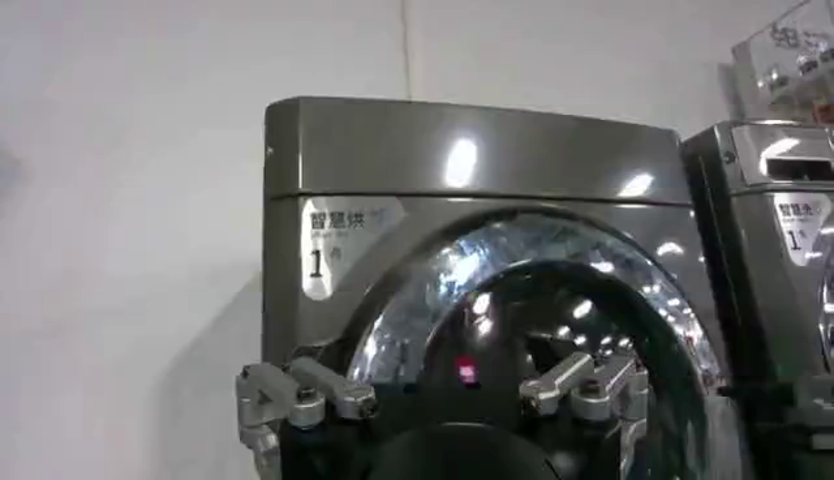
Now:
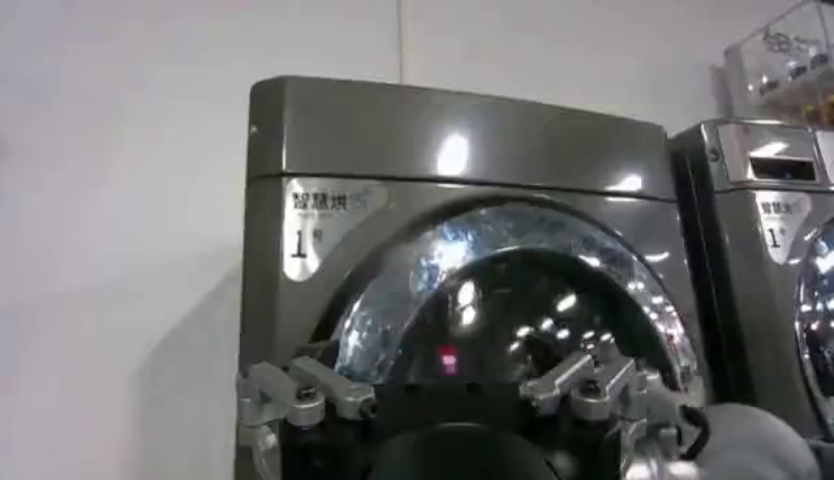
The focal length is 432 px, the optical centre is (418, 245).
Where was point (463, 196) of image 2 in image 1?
[478, 209]
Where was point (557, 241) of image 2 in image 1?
[572, 251]
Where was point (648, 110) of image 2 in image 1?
[656, 111]
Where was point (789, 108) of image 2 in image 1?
[801, 105]
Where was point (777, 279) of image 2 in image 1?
[798, 280]
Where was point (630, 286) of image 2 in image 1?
[645, 291]
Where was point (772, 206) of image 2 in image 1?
[790, 208]
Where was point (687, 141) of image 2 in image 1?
[701, 144]
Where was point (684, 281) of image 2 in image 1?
[702, 283]
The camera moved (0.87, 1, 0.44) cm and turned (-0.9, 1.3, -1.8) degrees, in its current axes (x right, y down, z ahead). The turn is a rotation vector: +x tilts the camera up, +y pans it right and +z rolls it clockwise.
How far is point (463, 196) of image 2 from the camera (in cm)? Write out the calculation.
Same point in image 1: (478, 209)
Lens distortion: small
With the camera's turn undone = (478, 209) rotated by (0.9, -1.3, 1.8) degrees = (469, 204)
Parallax in y = 204 − 196 = 8 px, too small to triangulate
Depth by eye ≈ 55.6 cm
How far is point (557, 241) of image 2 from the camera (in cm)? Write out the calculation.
Same point in image 1: (572, 251)
Lens distortion: small
With the camera's turn undone = (572, 251) rotated by (0.9, -1.3, 1.8) degrees = (561, 249)
Parallax in y = 249 − 241 = 8 px, too small to triangulate
Depth by eye ≈ 56.6 cm
